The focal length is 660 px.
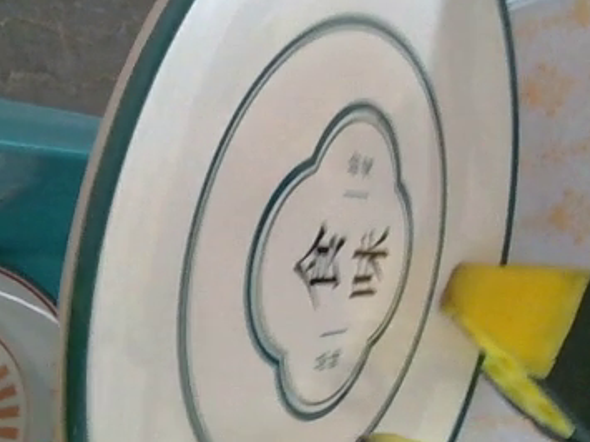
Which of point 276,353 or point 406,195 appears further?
point 406,195

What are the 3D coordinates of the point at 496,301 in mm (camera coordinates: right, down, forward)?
(63, 25, 215)

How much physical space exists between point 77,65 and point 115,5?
0.07m

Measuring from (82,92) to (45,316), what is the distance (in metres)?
0.18

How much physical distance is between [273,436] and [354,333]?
0.04 meters

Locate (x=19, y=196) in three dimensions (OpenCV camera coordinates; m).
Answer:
(-0.113, -0.010, 0.256)

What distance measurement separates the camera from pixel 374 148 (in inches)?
7.08

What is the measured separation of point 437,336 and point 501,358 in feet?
0.07

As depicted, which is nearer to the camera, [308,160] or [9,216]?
[308,160]

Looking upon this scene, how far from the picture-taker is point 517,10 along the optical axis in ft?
2.52

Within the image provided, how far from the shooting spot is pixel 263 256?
0.14 m

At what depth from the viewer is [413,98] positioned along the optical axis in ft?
0.62

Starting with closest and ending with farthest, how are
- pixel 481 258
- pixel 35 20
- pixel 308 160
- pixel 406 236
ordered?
pixel 308 160, pixel 406 236, pixel 481 258, pixel 35 20

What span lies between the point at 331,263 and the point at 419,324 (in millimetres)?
55

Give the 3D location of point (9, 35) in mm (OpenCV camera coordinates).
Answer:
(-189, -123, 414)

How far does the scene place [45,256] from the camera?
395 millimetres

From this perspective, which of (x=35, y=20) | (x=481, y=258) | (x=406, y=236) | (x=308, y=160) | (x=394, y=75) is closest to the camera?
(x=308, y=160)

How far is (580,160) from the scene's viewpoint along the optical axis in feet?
2.40

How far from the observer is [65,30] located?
45.7 centimetres

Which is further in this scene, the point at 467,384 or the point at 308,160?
the point at 467,384

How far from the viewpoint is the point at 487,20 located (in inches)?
7.62

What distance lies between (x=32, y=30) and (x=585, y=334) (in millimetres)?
386

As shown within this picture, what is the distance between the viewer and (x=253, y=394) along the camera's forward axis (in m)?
0.15
